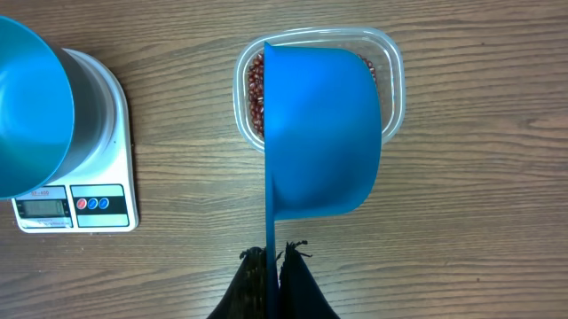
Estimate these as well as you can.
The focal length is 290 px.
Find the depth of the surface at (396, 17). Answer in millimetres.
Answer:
It's 329 mm away.
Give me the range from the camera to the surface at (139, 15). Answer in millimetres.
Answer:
It's about 346 mm away.
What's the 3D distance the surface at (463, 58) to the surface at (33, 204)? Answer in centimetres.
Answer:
About 54.6 cm, straight-line.
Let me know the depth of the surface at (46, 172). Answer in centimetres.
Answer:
It's 31.1 cm away.
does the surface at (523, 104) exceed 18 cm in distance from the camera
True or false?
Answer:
true
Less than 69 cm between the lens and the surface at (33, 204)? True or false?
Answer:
true
